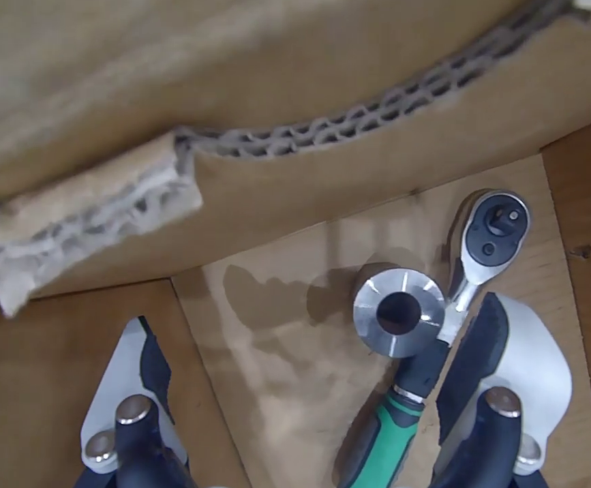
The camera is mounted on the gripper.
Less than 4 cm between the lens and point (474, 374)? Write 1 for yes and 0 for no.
0
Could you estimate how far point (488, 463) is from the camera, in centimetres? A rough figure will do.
I'd estimate 6 cm.
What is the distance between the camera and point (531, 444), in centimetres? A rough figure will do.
Looks like 7 cm.
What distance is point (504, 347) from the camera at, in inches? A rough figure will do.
Approximately 3 in.
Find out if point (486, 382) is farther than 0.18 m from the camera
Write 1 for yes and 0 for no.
0
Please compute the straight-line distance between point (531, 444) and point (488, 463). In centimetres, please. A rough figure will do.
That's roughly 2 cm.
